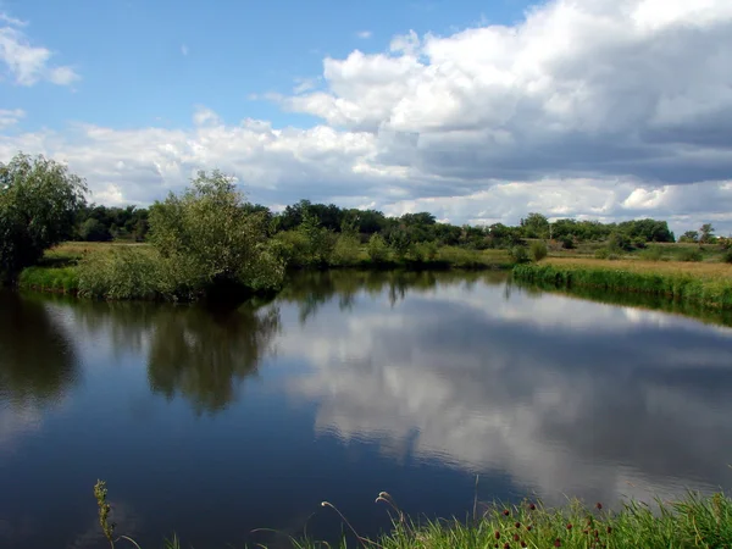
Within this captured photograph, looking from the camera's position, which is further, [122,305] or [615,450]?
[122,305]

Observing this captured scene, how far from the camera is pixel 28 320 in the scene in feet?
59.7

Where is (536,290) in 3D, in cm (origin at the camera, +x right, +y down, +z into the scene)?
(1150, 111, 3747)

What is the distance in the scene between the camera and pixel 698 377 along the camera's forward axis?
13.5 metres

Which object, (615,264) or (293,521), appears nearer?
(293,521)

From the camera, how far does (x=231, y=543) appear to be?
5.68 meters

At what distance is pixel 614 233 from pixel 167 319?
232ft

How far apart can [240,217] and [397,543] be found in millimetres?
23512

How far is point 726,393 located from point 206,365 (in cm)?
1166

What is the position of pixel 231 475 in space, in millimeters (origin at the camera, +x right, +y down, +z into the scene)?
(-1744, 2596, 7176)

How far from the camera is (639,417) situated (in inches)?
402

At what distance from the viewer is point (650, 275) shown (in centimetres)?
3509

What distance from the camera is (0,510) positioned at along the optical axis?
621 centimetres

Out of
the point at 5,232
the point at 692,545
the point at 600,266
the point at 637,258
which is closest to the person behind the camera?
the point at 692,545

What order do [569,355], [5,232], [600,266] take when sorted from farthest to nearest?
1. [600,266]
2. [5,232]
3. [569,355]

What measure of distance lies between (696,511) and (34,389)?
1080 centimetres

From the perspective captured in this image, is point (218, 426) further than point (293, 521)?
Yes

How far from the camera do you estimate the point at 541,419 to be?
9781 millimetres

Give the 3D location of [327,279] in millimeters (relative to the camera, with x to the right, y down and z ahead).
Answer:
(-2832, 405, 40875)

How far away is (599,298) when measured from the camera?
32.5 meters

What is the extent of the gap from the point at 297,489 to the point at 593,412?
6164 mm

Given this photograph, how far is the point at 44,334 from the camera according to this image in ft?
51.7

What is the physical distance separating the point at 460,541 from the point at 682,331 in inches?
785
